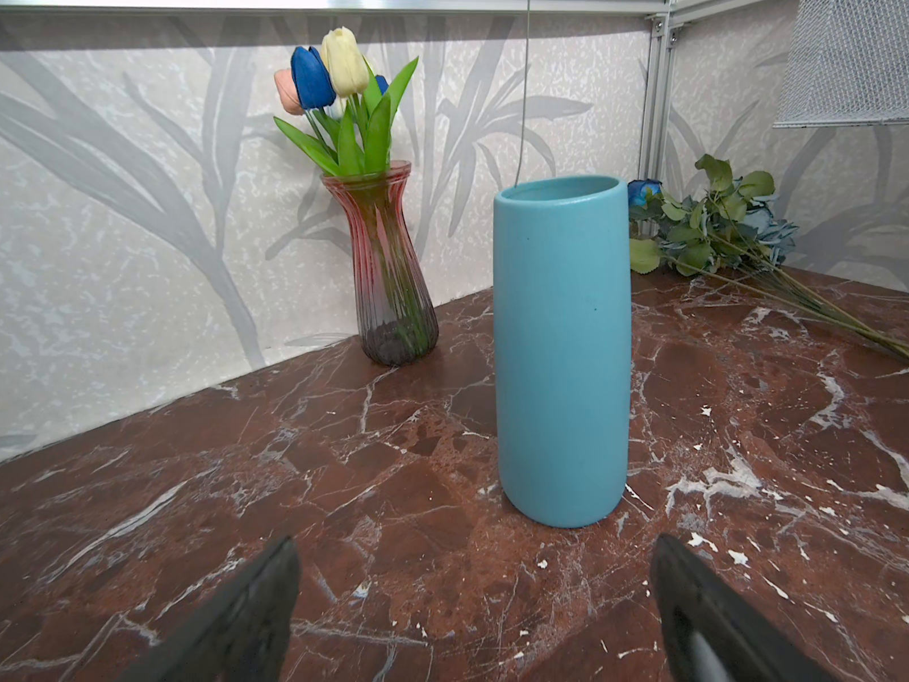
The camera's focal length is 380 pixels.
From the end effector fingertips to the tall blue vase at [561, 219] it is 0.15 metres.
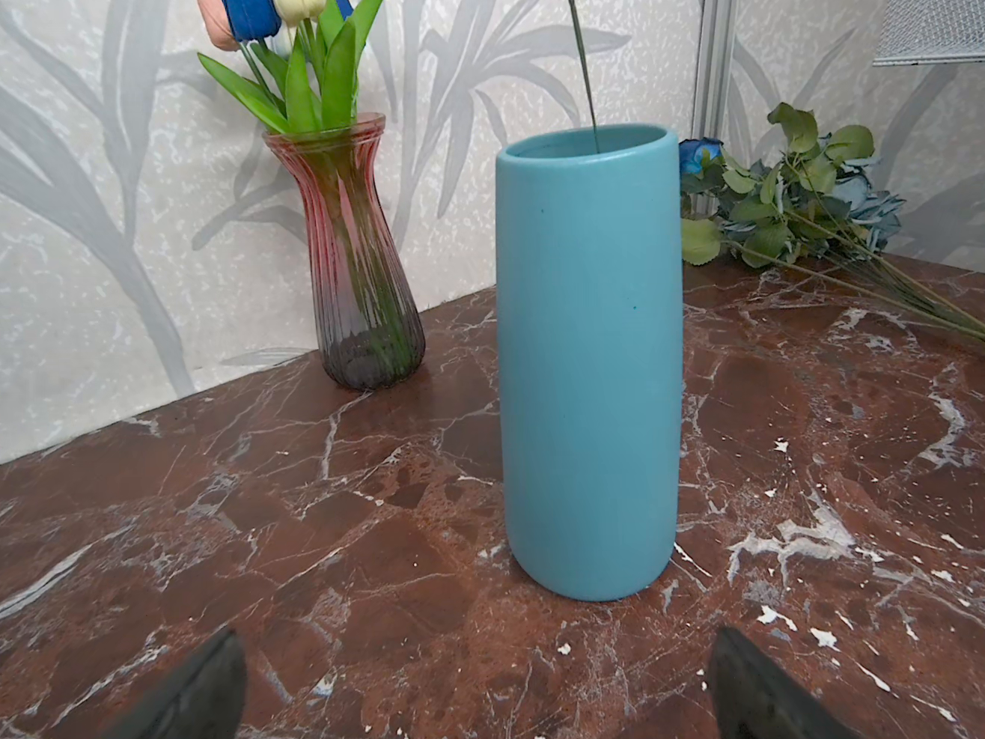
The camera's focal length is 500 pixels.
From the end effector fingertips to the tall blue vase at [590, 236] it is 0.14 metres.
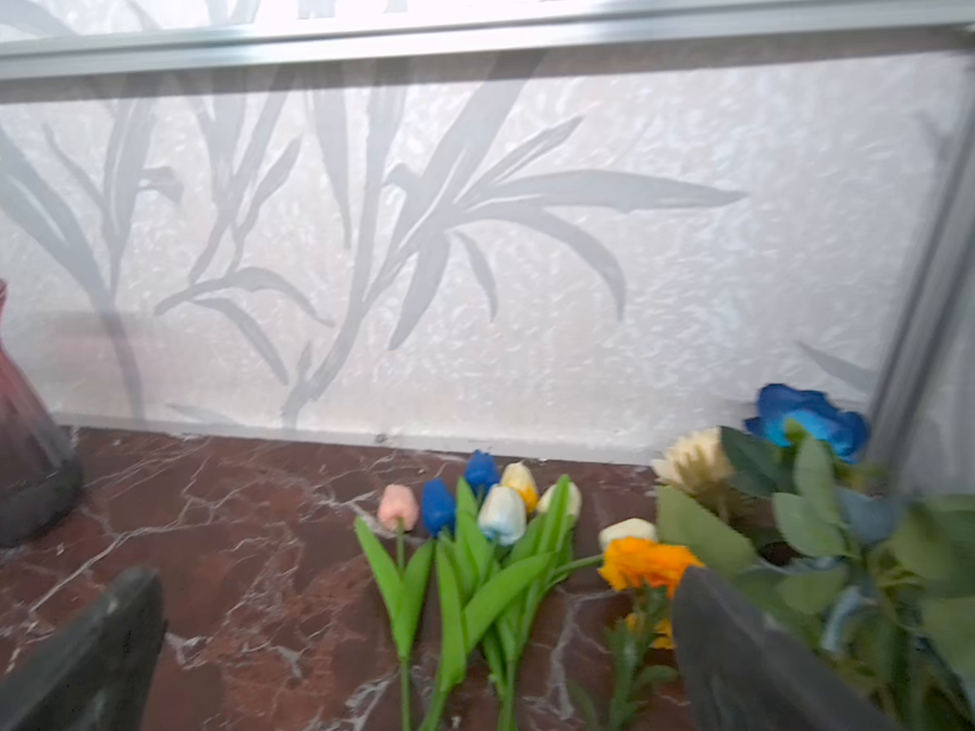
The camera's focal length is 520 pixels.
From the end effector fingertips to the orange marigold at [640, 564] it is 0.34 metres.
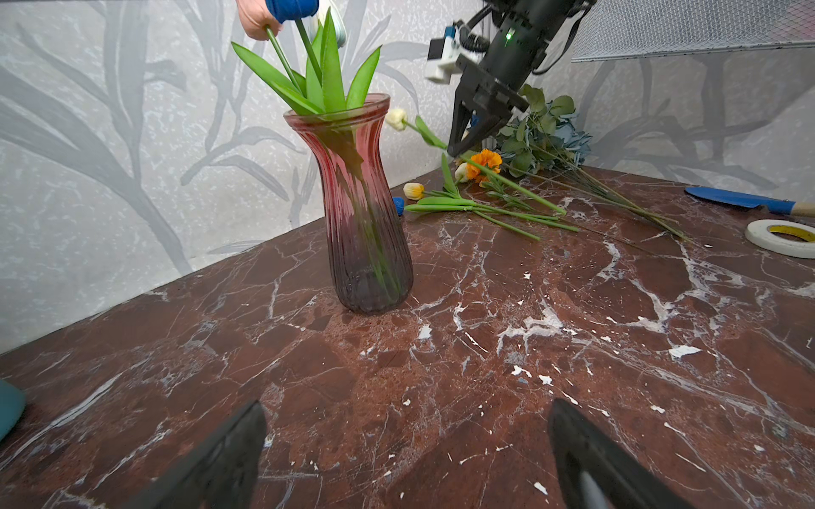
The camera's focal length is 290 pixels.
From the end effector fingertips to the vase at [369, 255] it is 0.23 metres.
